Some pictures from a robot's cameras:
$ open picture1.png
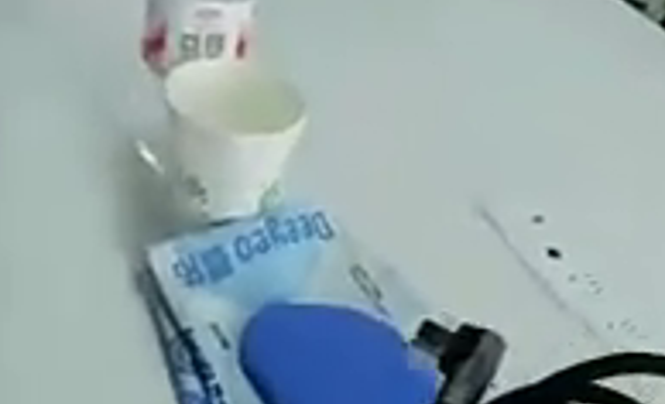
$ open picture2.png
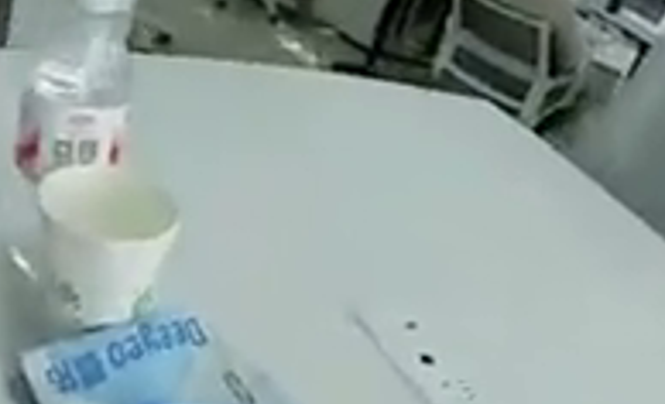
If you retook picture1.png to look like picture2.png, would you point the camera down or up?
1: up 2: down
1
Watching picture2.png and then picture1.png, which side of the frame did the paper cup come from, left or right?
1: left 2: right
1
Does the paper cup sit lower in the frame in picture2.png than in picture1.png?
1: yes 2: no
1
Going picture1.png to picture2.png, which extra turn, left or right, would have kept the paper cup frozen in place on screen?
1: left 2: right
1
